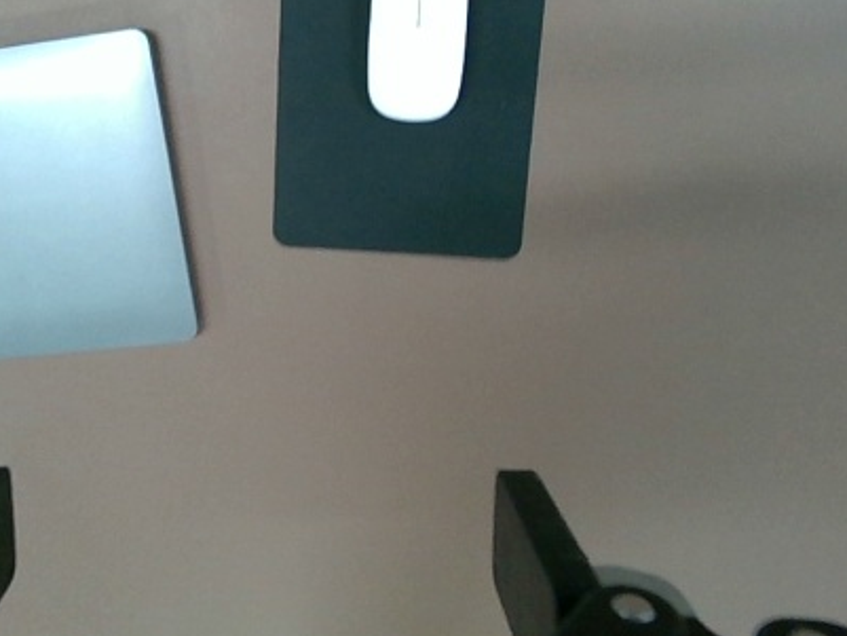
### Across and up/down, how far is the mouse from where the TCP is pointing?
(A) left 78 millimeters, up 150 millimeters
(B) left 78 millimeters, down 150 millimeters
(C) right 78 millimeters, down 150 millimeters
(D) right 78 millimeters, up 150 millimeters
D

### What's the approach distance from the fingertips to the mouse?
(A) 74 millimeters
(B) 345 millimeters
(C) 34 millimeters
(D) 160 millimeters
B

